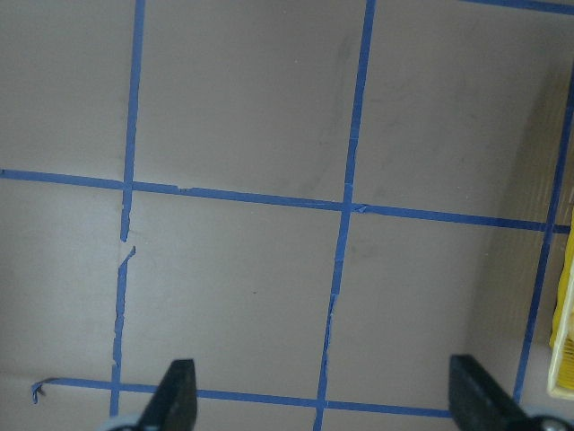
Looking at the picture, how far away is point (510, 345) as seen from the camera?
0.50 meters

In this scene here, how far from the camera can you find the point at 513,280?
488 mm

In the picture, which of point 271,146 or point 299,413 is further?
point 299,413

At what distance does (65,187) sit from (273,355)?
304 millimetres

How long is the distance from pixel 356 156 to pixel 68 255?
1.128 feet

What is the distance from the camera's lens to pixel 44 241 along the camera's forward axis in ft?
1.54

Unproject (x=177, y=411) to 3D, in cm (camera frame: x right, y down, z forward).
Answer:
(-3.3, 5.7, 12.2)

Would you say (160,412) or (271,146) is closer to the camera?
(160,412)

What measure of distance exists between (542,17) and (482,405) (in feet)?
1.59

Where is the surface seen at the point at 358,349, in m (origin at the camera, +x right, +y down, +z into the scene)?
(0.083, 0.157, 0.494)

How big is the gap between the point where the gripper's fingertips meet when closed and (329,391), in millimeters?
373

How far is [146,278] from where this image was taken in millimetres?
477

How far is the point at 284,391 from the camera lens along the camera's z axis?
49.8 centimetres

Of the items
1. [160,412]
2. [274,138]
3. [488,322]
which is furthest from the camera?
[488,322]

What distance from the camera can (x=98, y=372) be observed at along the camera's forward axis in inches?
19.24

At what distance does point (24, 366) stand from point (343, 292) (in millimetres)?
384

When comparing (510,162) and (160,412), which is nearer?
(160,412)

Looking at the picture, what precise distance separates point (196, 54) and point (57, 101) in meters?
0.16

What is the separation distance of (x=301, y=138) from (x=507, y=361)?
363 millimetres

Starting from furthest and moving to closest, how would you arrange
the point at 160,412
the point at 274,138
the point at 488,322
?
the point at 488,322 > the point at 274,138 > the point at 160,412

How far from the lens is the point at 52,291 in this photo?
0.48m

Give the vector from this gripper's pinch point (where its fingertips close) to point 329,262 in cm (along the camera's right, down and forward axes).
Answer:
(3.6, -0.5, 32.0)

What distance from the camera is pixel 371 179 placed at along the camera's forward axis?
1.540 ft

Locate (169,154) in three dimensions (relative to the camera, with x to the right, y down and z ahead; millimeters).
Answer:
(-132, -69, 460)

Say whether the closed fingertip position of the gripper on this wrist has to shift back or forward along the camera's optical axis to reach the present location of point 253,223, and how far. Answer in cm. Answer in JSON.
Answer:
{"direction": "forward", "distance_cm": 31.2}

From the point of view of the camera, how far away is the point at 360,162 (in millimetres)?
467

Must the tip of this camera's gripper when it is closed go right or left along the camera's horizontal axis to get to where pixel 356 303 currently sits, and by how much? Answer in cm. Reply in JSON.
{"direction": "right", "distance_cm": 6.8}
